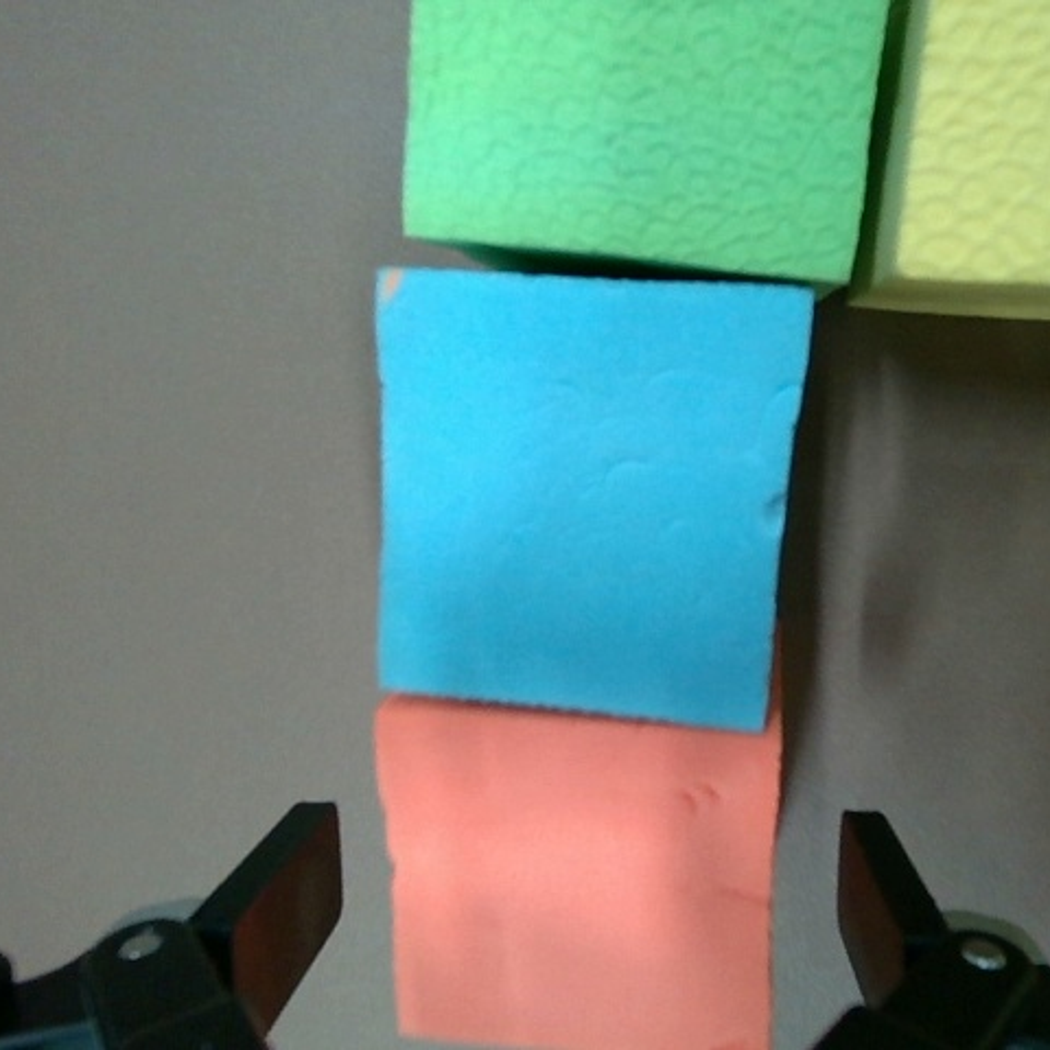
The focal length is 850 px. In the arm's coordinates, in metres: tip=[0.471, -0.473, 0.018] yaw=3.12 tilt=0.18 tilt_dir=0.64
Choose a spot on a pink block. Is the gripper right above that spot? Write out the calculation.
Pink block: pixel (582, 858)
Spot straight below the gripper: (592, 854)
Gap right in the image ≈ 0.006 m
Gap up in the image ≈ 0.021 m
Image right, in the arm's axes = (cos(yaw), sin(yaw)) = (cos(3.12), sin(3.12)) = (-1.000, 0.022)
Image up, in the arm's axes = (-sin(yaw), cos(yaw)) = (-0.022, -1.000)
Move = gap right × image right + gap up × image up = 0.006 × (-1.000, 0.022) + 0.021 × (-0.022, -1.000) = (-0.006, -0.021) m
Goal = tip + move = (0.471, -0.473) + (-0.006, -0.021) = (0.465, -0.494) m
Length of the move = √((-0.006)² + (-0.021)²) = 0.022 m
Lined up (within 0.02 m)? 0.022 ≥ 0.02, so no
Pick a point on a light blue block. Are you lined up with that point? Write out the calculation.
Light blue block: pixel (587, 436)
Spot straight below the gripper: (592, 854)
Gap right in the image ≈ 0.007 m
Gap up in the image ≈ 0.083 m
Image right, in the arm's axes = (cos(yaw), sin(yaw)) = (cos(3.12), sin(3.12)) = (-1.000, 0.022)
Image up, in the arm's axes = (-sin(yaw), cos(yaw)) = (-0.022, -1.000)
Move = gap right × image right + gap up × image up = 0.007 × (-1.000, 0.022) + 0.083 × (-0.022, -1.000) = (-0.009, -0.083) m
Goal = tip + move = (0.471, -0.473) + (-0.009, -0.083) = (0.462, -0.556) m
Length of the move = √((-0.009)² + (-0.083)²) = 0.083 m
Lined up (within 0.02 m)? 0.083 ≥ 0.02, so no
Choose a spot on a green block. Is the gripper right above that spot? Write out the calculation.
Green block: pixel (655, 132)
Spot straight below the gripper: (592, 854)
Gap right in the image ≈ 0.018 m
Gap up in the image ≈ 0.121 m
Image right, in the arm's axes = (cos(yaw), sin(yaw)) = (cos(3.12), sin(3.12)) = (-1.000, 0.022)
Image up, in the arm's axes = (-sin(yaw), cos(yaw)) = (-0.022, -1.000)
Move = gap right × image right + gap up × image up = 0.018 × (-1.000, 0.022) + 0.121 × (-0.022, -1.000) = (-0.021, -0.121) m
Goal = tip + move = (0.471, -0.473) + (-0.021, -0.121) = (0.450, -0.594) m
Length of the move = √((-0.021)² + (-0.121)²) = 0.123 m
Lined up (within 0.02 m)? 0.123 ≥ 0.02, so no
